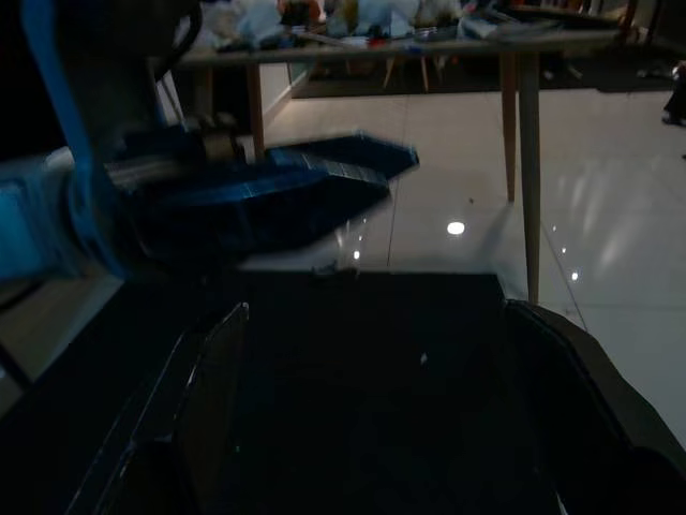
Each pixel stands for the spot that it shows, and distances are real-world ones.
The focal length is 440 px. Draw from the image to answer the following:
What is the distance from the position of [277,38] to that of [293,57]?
0.111m

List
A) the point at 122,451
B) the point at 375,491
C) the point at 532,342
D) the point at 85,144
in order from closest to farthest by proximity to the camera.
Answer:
the point at 122,451, the point at 532,342, the point at 85,144, the point at 375,491

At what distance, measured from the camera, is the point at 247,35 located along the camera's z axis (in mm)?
1125

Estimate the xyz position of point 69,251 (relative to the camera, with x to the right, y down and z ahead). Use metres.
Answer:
(-0.104, 0.000, 0.165)

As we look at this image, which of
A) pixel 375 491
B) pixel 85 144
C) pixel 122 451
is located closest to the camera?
pixel 122 451

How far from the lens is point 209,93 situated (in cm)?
122.7

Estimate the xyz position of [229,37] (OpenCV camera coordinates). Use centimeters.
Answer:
(-30.2, -57.4, 116.3)

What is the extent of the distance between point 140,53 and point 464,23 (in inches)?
38.39

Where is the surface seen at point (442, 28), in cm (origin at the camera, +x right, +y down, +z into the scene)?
(23.8, -53.3, 103.9)

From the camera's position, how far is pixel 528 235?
1.155 metres

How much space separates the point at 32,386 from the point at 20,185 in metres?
1.245

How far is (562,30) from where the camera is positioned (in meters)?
0.945

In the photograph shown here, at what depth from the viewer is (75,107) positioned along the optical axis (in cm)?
14.6

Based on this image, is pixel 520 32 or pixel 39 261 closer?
pixel 39 261

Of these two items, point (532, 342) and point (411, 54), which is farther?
point (411, 54)

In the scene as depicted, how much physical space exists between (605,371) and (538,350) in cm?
1.5

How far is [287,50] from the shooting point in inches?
40.59

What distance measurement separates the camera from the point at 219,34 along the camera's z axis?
118.4 centimetres

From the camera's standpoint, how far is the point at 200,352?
8.2 centimetres

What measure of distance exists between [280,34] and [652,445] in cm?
117.3

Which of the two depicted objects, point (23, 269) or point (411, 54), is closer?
point (23, 269)

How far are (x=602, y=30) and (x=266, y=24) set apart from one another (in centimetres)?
79.5

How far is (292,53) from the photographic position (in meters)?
1.014
